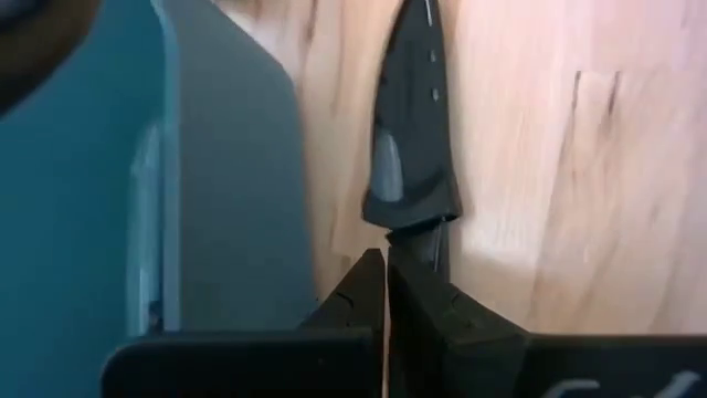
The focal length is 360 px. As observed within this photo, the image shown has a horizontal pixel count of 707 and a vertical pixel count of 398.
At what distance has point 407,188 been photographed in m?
0.13

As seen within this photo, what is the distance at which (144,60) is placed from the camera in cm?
19.2

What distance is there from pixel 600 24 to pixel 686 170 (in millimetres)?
50

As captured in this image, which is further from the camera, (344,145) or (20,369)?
(20,369)

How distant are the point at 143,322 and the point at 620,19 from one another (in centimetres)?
27.1

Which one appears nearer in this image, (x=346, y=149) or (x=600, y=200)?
(x=600, y=200)

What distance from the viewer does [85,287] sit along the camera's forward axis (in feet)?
0.70

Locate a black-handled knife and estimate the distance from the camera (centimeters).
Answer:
[411, 132], 12.9 centimeters

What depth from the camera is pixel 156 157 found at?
235mm

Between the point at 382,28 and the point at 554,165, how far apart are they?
0.09m

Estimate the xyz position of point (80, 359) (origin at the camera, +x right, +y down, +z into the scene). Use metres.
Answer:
(-0.159, 0.091, 0.204)

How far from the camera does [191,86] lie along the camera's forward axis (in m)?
0.10

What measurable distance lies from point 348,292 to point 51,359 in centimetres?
21.6

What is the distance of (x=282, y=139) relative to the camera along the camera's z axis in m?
0.14

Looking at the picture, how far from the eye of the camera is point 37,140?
7.86 inches

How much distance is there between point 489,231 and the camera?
12.0 centimetres

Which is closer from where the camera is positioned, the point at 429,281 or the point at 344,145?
the point at 429,281

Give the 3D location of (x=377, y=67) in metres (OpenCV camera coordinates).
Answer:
(0.009, -0.058, 0.154)
